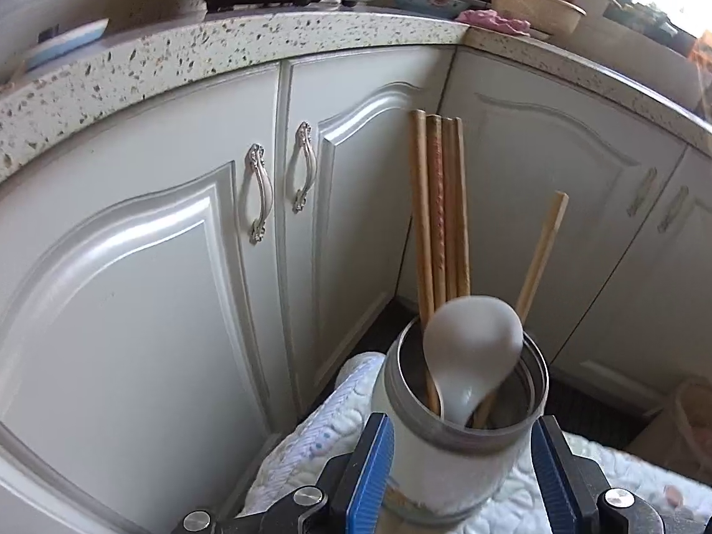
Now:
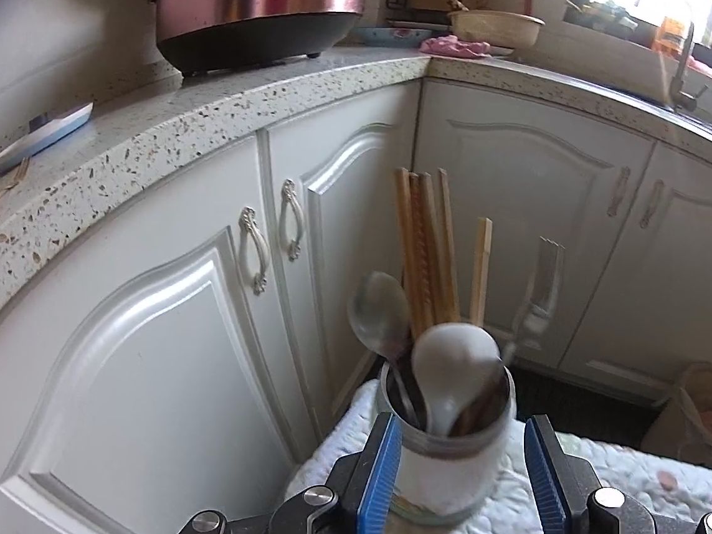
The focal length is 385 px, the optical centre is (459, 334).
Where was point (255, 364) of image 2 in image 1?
[240, 320]
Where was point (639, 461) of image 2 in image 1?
[647, 473]
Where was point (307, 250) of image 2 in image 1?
[313, 203]
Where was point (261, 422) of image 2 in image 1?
[239, 384]
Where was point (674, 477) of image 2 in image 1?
[680, 493]
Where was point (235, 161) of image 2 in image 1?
[251, 90]
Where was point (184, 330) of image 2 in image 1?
[166, 271]
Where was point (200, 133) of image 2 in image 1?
[220, 48]
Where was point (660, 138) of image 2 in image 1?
[692, 143]
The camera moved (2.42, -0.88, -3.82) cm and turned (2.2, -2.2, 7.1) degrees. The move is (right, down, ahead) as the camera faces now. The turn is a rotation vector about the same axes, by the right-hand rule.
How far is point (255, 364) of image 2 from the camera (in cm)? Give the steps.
In image 1: (240, 320)
Lens distortion: too large to triangulate
Depth by eye: about 43.9 cm
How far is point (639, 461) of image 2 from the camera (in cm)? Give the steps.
In image 1: (647, 473)
Lens distortion: too large to triangulate
Depth by eye: about 34.3 cm
